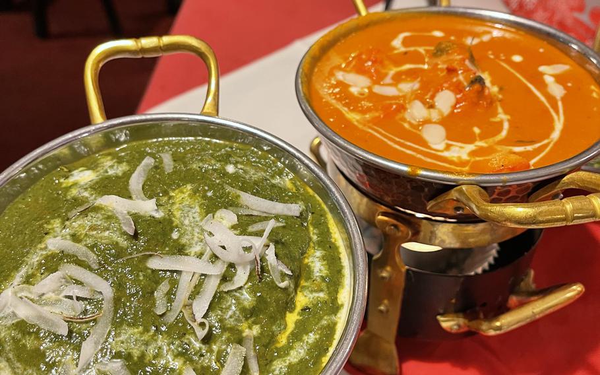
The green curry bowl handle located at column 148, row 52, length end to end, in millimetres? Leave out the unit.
58
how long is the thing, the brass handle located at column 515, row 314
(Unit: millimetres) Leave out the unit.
64
